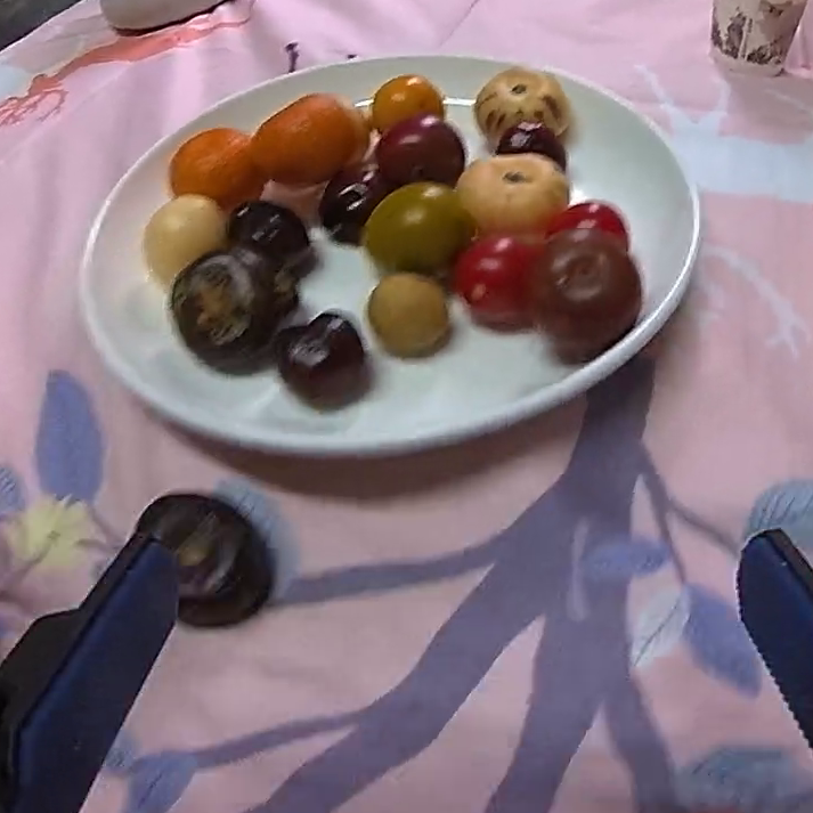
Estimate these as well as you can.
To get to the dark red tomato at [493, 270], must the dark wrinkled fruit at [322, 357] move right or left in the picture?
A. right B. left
A. right
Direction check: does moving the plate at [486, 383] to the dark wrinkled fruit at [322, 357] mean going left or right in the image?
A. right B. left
B. left
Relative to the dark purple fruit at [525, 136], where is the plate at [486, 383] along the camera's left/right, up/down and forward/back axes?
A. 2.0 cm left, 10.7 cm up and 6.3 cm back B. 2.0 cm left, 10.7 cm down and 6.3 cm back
B. 2.0 cm left, 10.7 cm down and 6.3 cm back
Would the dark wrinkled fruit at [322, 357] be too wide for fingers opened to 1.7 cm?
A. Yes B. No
A. Yes
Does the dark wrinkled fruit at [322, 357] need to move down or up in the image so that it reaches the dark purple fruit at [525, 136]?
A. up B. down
A. up
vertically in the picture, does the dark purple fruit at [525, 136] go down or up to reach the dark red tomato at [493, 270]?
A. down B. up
A. down
